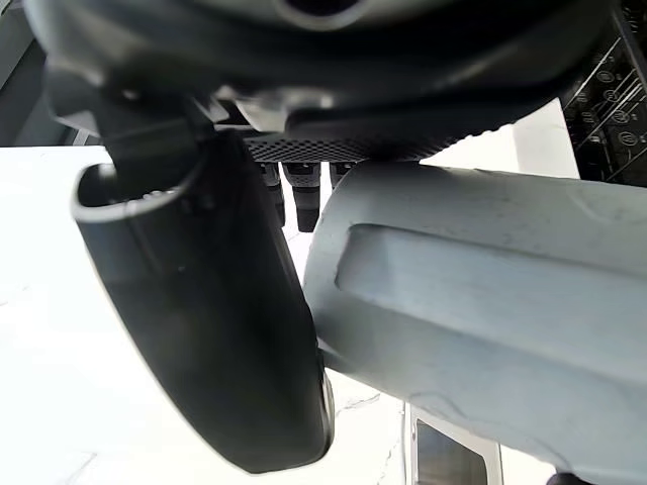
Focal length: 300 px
**Question:** When you look at this picture and think about how far things are from the camera, which would you say is nearer, the spot at 267,200 or the spot at 385,167?
**Answer:** spot at 267,200

**Question:** Compute the depth of the spot at 308,452 in camera coordinates. (Unit: millimetres)
**Answer:** 77

**Question:** Can you tell how far the spot at 410,148 is from the camera? (Unit: millimetres)
**Answer:** 79

**Question:** Q: distance between the spot at 267,200 and the spot at 410,148? (Unit: millimetres)
**Answer:** 42

**Question:** how far is it the spot at 308,452 to the spot at 466,299
(Unit: millimetres)
**Answer:** 54

**Question:** What distance is the spot at 466,299 from the camera at? (Unit: millimetres)
**Answer:** 70

**Question:** How much distance separates the camera from the spot at 472,187? (Unit: millimetres)
**Answer:** 80

